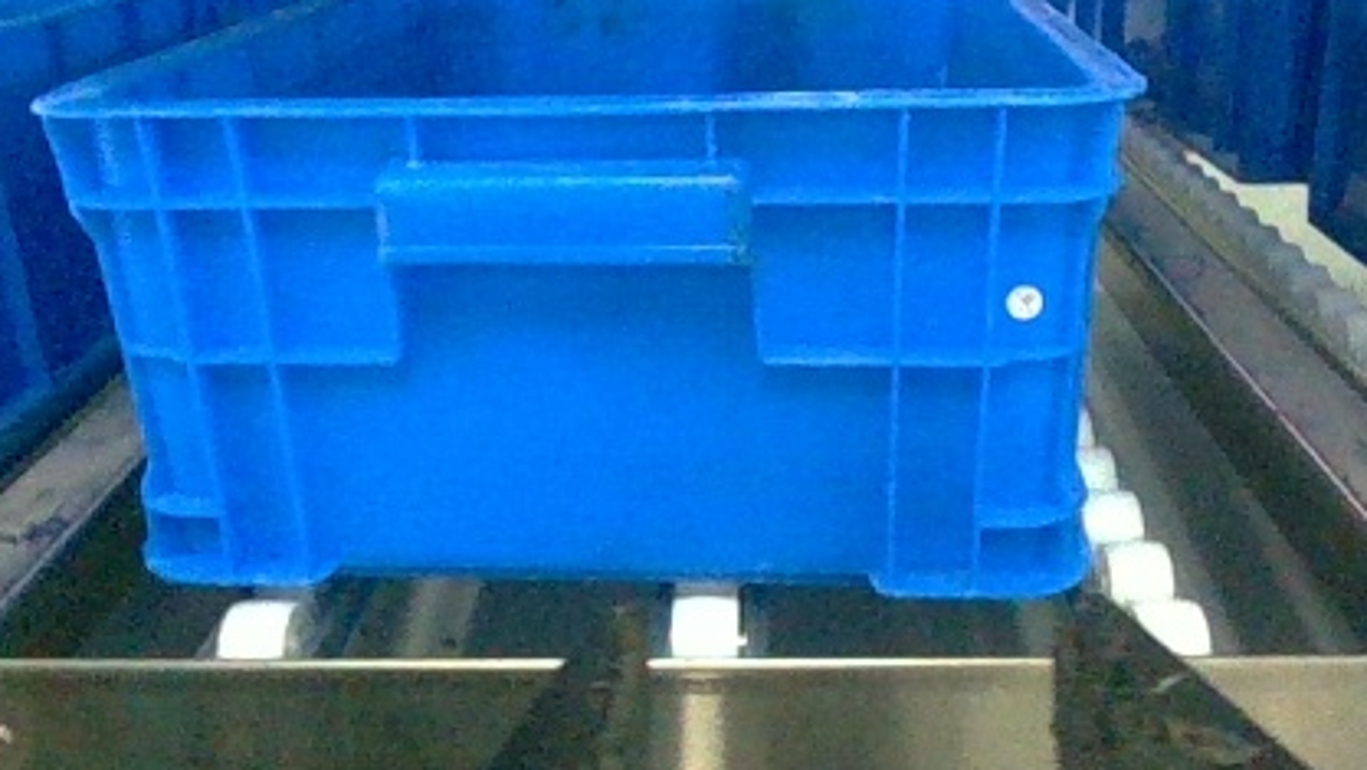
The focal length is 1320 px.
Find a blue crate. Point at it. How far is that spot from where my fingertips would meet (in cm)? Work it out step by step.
Where the fingertips would meet: pixel (821, 657), depth ≈ 10.1 cm
Blue crate: pixel (535, 263), depth ≈ 36.0 cm
Forward = object depth - fingertip depth = 36.0 - 10.1 = 25.9 cm
Right of the fingertips ≈ -5.5 cm
Down from the fingertips ≈ -4.9 cm
Distance = √(forward² + right² + down²) = √(25.9² + (-5.5)² + (-4.9)²) = 26.9 cm
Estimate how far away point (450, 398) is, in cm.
39.7
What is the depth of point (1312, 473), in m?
0.469
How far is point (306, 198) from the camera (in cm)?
37.1
